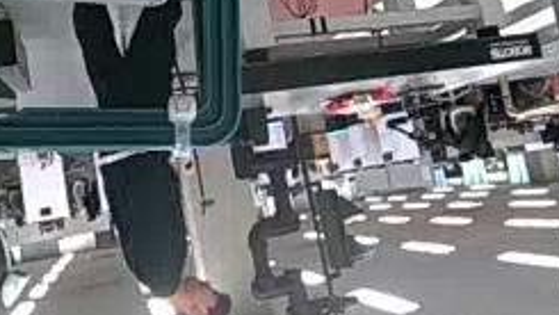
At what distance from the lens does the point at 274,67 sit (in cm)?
155.3

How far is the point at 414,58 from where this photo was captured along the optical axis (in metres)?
1.71

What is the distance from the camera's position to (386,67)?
5.479ft

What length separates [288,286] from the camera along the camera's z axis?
182.2 cm
